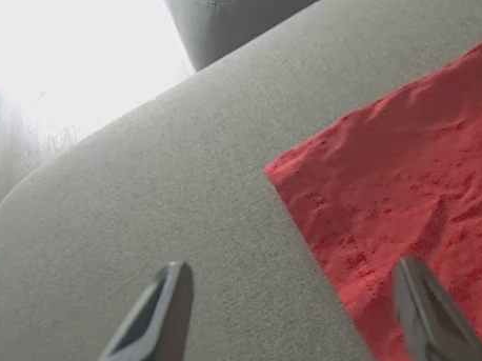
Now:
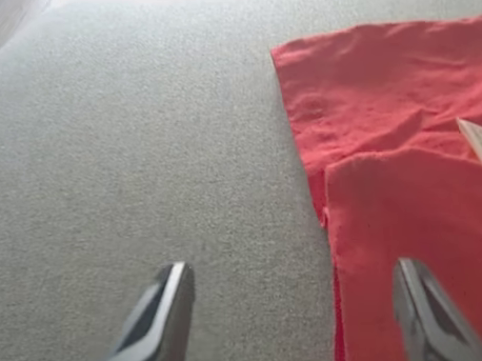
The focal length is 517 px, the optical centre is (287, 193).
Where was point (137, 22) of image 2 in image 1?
[91, 233]
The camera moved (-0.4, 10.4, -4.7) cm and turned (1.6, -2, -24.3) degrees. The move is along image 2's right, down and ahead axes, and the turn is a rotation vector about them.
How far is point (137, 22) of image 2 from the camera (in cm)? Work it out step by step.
Match in image 1: (91, 233)
Lens distortion: small
With the camera's turn undone = (91, 233) rotated by (-1.6, 2, 24.3) degrees = (109, 167)
Parallax in y = 167 − 22 = 145 px
Pixels from centre = 167 − 193 = -26 px
Depth = (focal length × move down − pixels from centre × move ahead) ÷ parallax = (517 × 10.4 − (-26) × (-4.7)) ÷ 145 = (5376.8 − 122.2) ÷ 145 = 5254.6 ÷ 145 = 36.2 cm
